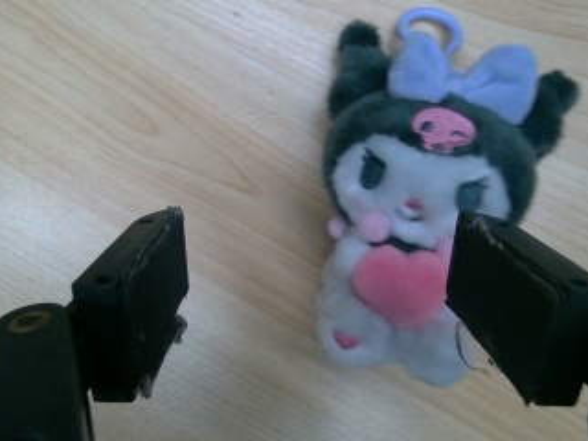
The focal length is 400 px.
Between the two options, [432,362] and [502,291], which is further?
[432,362]

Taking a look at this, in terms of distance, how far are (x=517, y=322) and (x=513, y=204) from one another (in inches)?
2.16

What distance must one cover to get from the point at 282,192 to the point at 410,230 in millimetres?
62

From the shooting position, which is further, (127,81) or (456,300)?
(127,81)

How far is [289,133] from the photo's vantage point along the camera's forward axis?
172 millimetres

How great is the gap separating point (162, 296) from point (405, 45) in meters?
0.115

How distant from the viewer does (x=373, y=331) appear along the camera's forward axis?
125mm

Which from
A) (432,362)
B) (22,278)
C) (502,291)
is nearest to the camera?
(502,291)

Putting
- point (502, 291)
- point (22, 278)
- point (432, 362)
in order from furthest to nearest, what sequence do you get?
point (22, 278)
point (432, 362)
point (502, 291)

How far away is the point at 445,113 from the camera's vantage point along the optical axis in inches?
5.06

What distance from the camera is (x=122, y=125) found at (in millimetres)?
167

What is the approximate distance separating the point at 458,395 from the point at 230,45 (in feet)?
0.595

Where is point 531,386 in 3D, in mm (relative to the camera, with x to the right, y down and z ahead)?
(42, 29, 70)

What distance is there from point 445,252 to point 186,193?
10.4cm

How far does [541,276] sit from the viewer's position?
0.229 ft

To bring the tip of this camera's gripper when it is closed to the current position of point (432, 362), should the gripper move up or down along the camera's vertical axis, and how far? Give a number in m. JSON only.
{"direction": "down", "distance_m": 0.038}

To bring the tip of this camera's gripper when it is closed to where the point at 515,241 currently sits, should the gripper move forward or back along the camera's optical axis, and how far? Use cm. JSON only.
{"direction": "back", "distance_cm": 3.3}

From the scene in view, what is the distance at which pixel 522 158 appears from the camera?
12.8 cm

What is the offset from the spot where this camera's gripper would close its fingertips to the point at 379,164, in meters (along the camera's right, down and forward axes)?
(0.021, -0.024, 0.016)

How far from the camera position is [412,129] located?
127 millimetres

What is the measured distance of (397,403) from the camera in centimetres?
17.3

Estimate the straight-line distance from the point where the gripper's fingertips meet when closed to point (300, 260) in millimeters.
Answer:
59

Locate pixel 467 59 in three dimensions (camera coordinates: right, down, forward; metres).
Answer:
(0.076, -0.071, 0.177)

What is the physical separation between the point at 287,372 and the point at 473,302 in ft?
0.341

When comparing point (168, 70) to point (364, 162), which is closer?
point (364, 162)

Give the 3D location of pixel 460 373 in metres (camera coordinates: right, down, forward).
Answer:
(0.052, 0.048, 0.126)

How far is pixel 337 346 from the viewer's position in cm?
12.7
